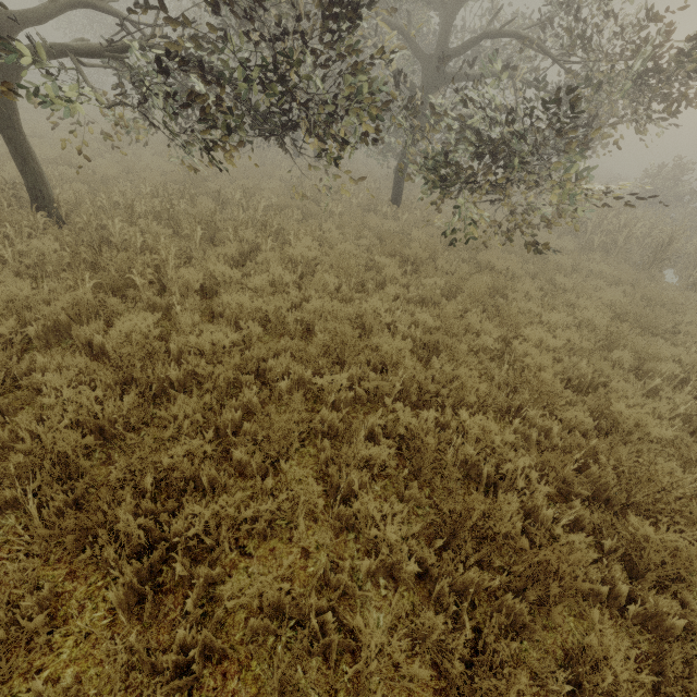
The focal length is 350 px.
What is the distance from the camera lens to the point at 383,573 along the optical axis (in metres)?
2.94

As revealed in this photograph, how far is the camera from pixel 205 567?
2791 millimetres

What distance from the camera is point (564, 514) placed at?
3.45 m

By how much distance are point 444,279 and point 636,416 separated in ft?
13.9

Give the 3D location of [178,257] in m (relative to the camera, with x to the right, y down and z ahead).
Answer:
(-3.13, -1.67, 6.39)

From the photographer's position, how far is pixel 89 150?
11.9m

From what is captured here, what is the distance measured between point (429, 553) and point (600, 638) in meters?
1.22

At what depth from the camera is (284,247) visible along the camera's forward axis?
7.30 metres

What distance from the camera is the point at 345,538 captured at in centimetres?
319

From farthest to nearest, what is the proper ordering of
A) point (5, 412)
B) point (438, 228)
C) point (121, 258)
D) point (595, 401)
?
point (438, 228) → point (121, 258) → point (595, 401) → point (5, 412)

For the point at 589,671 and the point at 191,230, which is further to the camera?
the point at 191,230

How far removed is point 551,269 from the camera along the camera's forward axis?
30.9ft

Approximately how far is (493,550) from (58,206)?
9.43 m

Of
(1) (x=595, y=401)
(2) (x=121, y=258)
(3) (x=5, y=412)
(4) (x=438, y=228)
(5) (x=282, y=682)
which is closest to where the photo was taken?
(5) (x=282, y=682)

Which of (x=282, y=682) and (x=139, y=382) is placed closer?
(x=282, y=682)

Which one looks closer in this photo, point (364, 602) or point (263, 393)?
point (364, 602)

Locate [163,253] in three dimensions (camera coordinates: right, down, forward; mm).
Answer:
(-3104, -1602, 5859)

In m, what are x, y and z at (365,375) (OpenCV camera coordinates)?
(0.24, 0.38, 4.92)

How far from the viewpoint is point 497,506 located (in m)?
3.00

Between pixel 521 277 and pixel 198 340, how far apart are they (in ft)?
26.1

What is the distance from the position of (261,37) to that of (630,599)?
7556 mm

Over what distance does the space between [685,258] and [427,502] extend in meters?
16.0

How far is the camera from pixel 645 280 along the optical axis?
34.3 feet
